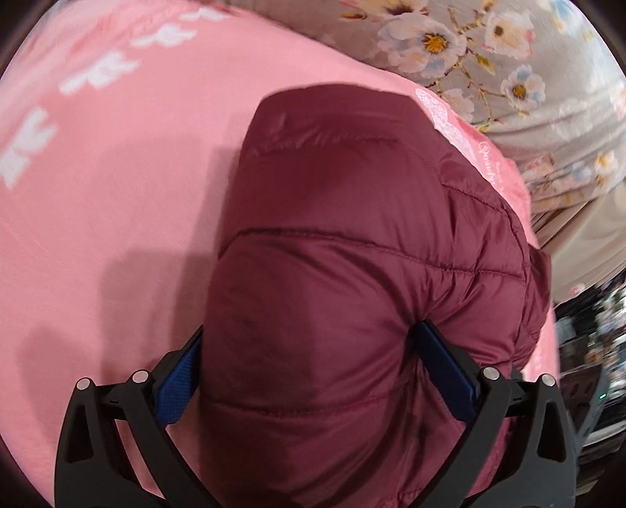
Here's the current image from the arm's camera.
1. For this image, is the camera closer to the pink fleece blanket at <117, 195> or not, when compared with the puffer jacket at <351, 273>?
No
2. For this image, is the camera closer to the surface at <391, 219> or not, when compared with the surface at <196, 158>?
Yes
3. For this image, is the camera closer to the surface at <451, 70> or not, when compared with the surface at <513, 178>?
Yes
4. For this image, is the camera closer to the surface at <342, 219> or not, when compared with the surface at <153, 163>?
Yes
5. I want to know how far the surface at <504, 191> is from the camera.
53.2 cm
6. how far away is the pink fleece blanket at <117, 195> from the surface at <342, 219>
15.2 cm
